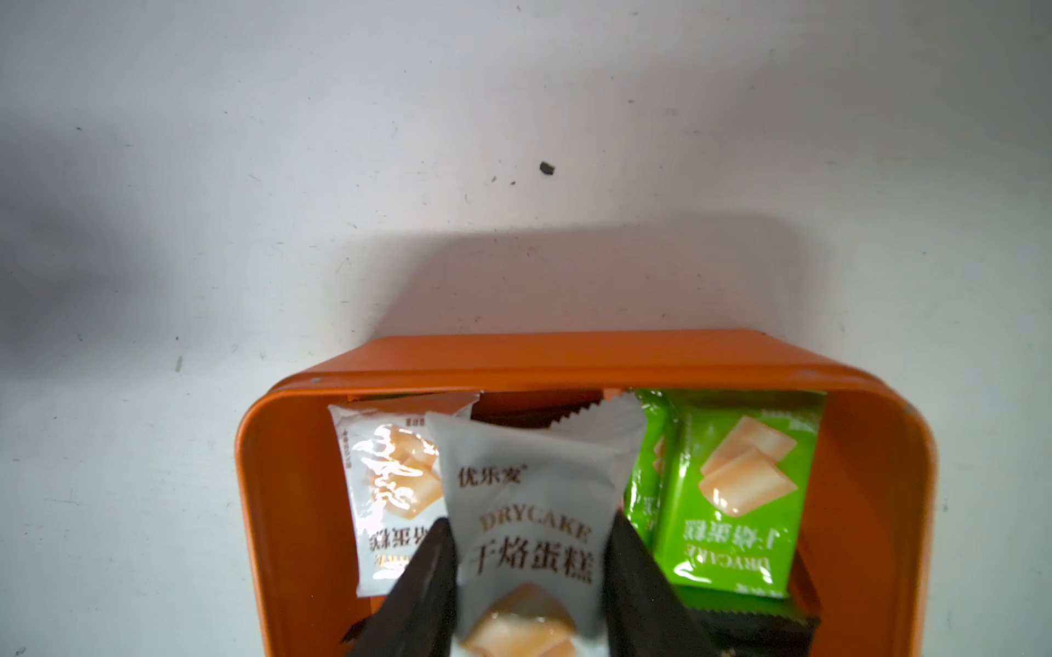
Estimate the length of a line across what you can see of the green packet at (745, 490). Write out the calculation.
True span ≈ 4.4 cm
Endpoints: (663, 484), (805, 495)
Span in pixels = sqrt((805 - 663)^2 + (495 - 484)^2) = 142 px
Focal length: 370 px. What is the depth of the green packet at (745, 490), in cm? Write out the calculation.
Depth = focal length * true span / span in pixels = 370 * 4.4 / 142 = 11.5 cm
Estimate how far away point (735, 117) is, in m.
0.133
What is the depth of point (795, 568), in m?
0.137
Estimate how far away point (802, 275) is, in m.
0.138
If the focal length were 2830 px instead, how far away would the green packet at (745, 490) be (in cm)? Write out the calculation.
Depth = focal length * true span / span in pixels = 2830 * 4.4 / 142 = 87.7 cm
